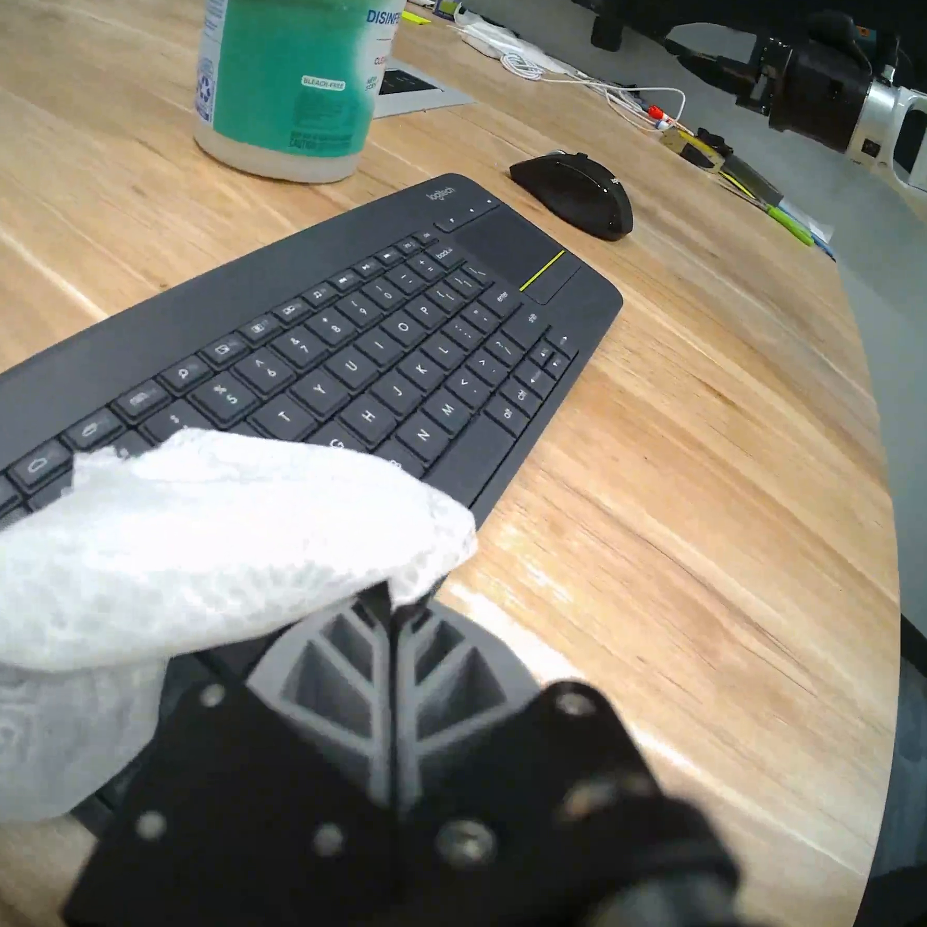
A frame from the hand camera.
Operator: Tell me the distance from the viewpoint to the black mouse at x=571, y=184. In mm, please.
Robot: I'd say 365 millimetres.
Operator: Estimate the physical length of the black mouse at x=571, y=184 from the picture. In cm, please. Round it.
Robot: I make the black mouse at x=571, y=184 about 9 centimetres.
